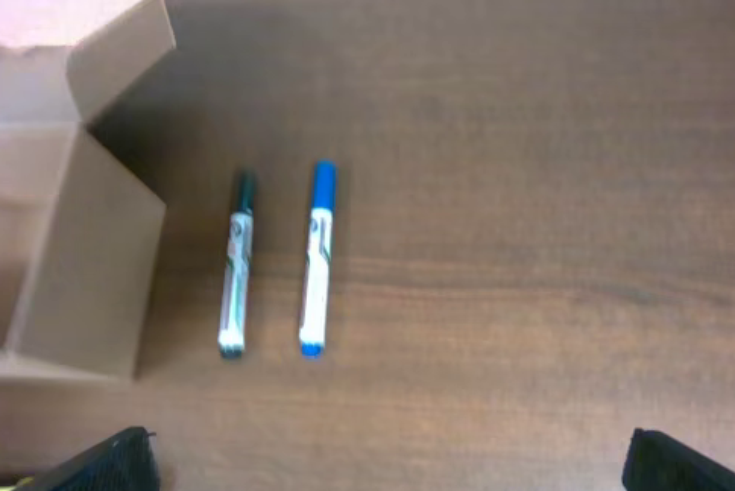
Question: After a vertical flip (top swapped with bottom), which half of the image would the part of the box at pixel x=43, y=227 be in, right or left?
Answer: left

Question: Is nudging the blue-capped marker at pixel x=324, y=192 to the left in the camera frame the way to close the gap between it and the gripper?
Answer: no

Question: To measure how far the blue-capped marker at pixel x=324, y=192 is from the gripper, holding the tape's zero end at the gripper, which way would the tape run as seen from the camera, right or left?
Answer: left

